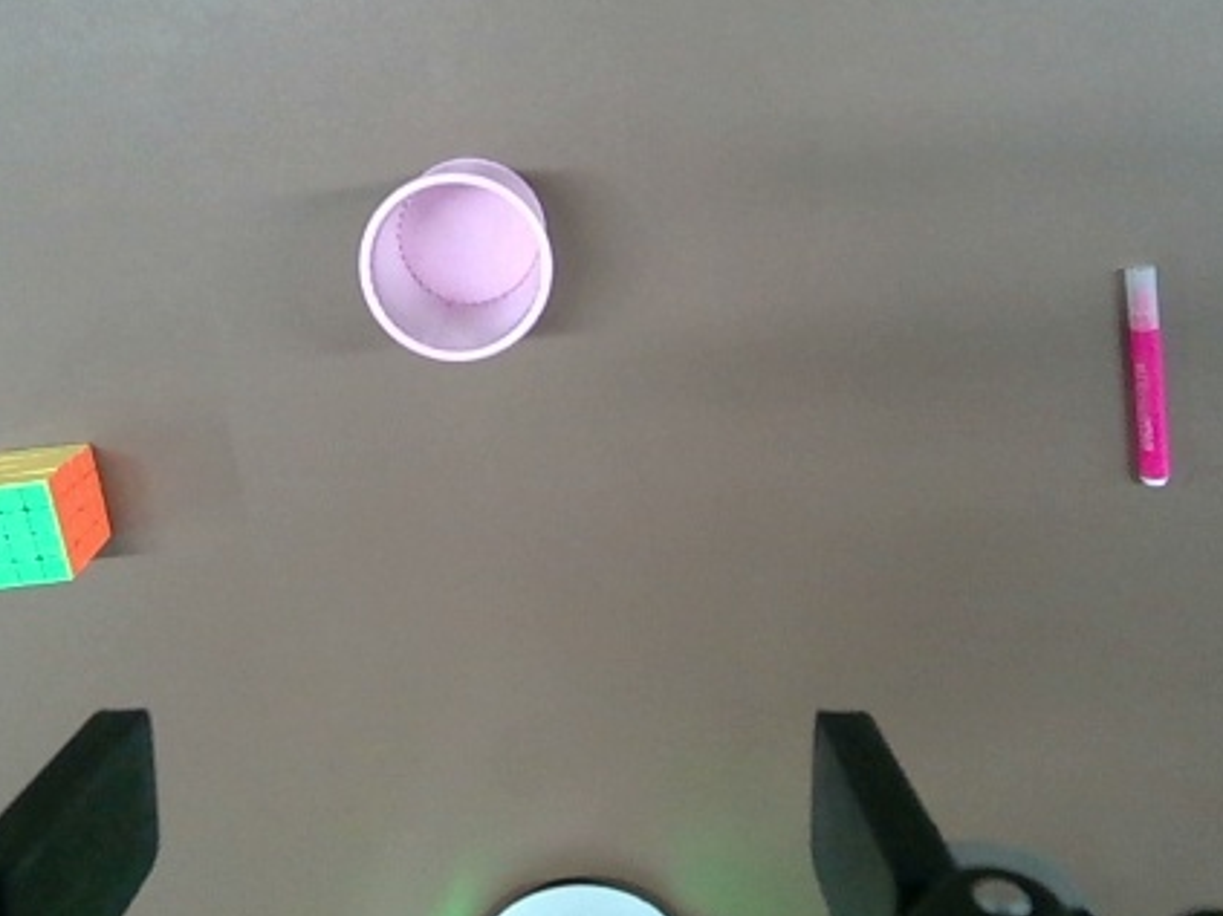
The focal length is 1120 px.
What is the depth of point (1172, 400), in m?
0.635
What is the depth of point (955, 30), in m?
0.580
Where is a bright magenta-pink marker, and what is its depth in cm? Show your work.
Pixel: (1140, 278)
Endpoints: (1141, 266), (1154, 483)
Size in the image = sqrt((1154 - 1141)**2 + (483 - 266)**2) = 217 px
Real size ~ 12.7 cm
Depth = focal length * real size / size in the image = 1120 * 12.7 / 217 = 65.5 cm
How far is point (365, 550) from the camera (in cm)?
66.2
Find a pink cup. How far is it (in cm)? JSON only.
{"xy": [452, 249], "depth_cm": 60.0}
